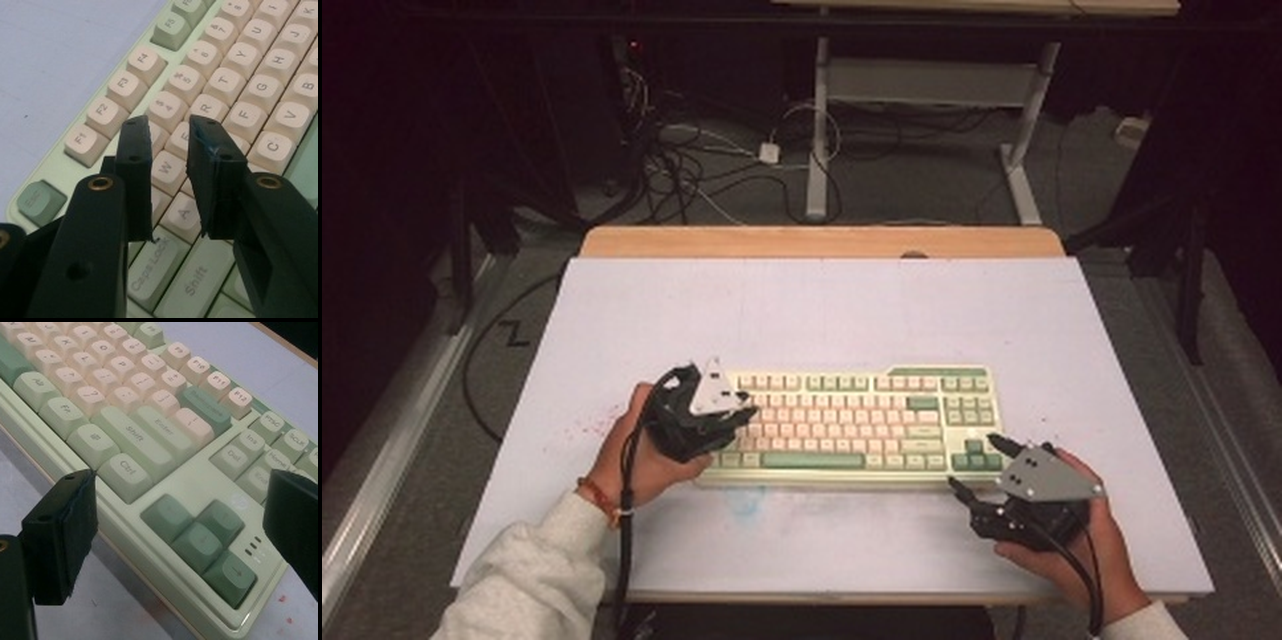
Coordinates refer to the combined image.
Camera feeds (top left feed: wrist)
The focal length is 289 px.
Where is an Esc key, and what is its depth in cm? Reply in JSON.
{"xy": [40, 200], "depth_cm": 13.8}
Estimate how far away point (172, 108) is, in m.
0.147
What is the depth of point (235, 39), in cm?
16.3
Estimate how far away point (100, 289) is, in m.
0.048
